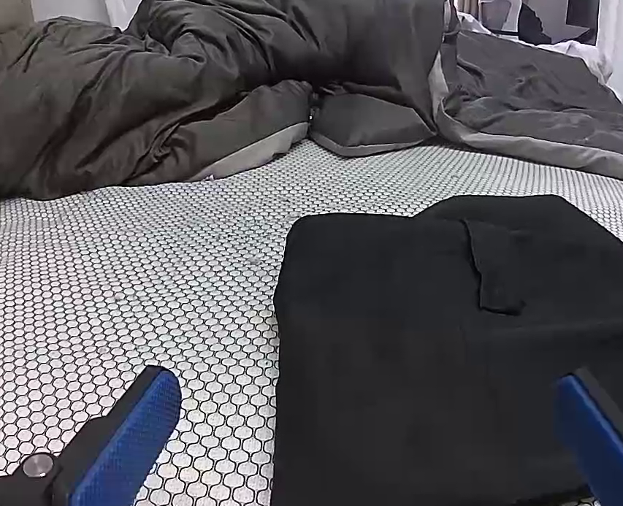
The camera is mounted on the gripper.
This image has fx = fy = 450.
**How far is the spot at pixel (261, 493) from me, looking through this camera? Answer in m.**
That's 0.211 m.

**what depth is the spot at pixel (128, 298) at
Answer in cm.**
39.3 cm.

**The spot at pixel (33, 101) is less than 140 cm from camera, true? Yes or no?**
Yes

